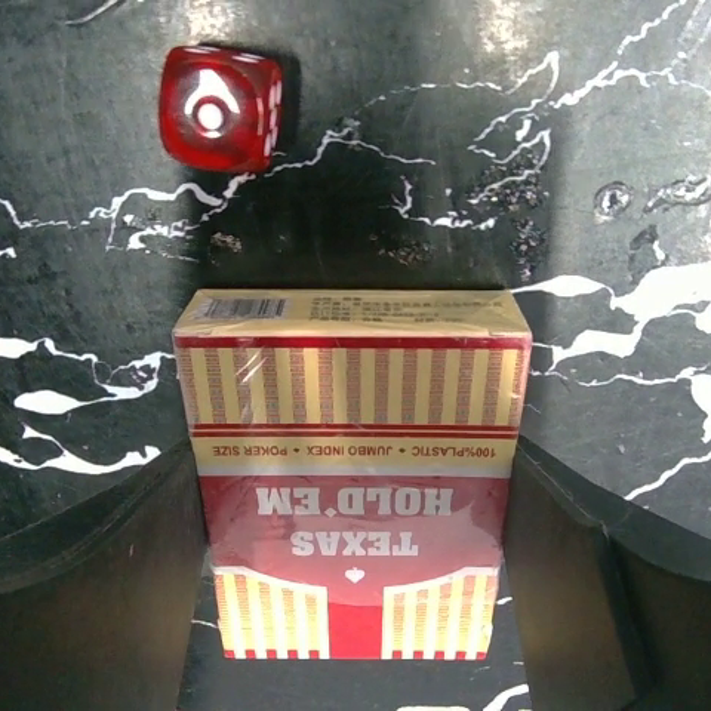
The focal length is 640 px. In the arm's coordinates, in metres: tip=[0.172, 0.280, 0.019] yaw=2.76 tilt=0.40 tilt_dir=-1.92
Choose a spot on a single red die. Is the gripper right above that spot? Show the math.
Single red die: pixel (219, 108)
Going straight down, the gripper lands at: (357, 444)
Error right in the picture ≈ -0.020 m
Error up in the picture ≈ 0.075 m
Picture right, in the arm's axes = (cos(yaw), sin(yaw)) = (cos(2.76), sin(2.76)) = (-0.928, 0.372)
Picture up, in the arm's axes = (-sin(yaw), cos(yaw)) = (-0.372, -0.928)
Move = error right · picture right + error up · picture up = -0.020 · (-0.928, 0.372) + 0.075 · (-0.372, -0.928) = (-0.009, -0.077) m
New position = tip + move = (0.172, 0.280) + (-0.009, -0.077) = (0.163, 0.203) m
Distance to move = √((-0.009)² + (-0.077)²) = 0.078 m
Lined up (within 0.02 m)? 0.078 ≥ 0.02, so no
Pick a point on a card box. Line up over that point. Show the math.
Card box: pixel (350, 443)
Going straight down, the gripper lands at: (357, 444)
Error right in the picture ≈ -0.001 m
Error up in the picture ≈ 0.014 m
Picture right, in the arm's axes = (cos(yaw), sin(yaw)) = (cos(2.76), sin(2.76)) = (-0.928, 0.372)
Picture up, in the arm's axes = (-sin(yaw), cos(yaw)) = (-0.372, -0.928)
Move = error right · picture right + error up · picture up = -0.001 · (-0.928, 0.372) + 0.014 · (-0.372, -0.928) = (-0.004, -0.013) m
New position = tip + move = (0.172, 0.280) + (-0.004, -0.013) = (0.168, 0.267) m
Distance to move = √((-0.004)² + (-0.013)²) = 0.014 m
Lined up before moving (within 0.02 m)? 0.014 < 0.02, so yes
